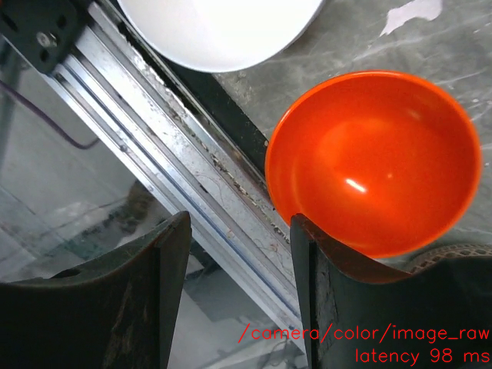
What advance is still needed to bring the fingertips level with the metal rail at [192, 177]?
9.3 cm
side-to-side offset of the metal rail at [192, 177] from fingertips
left 5.0 cm
